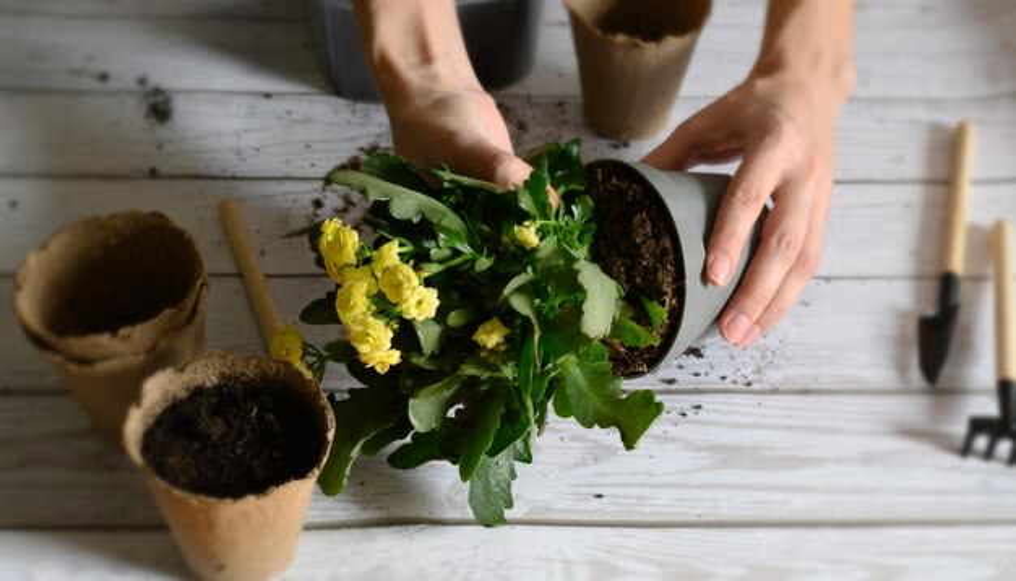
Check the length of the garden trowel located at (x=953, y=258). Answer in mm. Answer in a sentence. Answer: End to end, the garden trowel located at (x=953, y=258) spans about 184 mm.
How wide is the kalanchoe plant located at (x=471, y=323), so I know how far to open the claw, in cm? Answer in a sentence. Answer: For the kalanchoe plant located at (x=471, y=323), the width is 22.5 cm.
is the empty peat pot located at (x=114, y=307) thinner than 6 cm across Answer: No.
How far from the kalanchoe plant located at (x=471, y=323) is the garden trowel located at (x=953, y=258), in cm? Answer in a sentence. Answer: The real-world distance between the garden trowel located at (x=953, y=258) and the kalanchoe plant located at (x=471, y=323) is approximately 39.7 cm.
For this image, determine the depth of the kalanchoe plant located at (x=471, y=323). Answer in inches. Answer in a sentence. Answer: The distance from the camera to the kalanchoe plant located at (x=471, y=323) is 33.2 in.
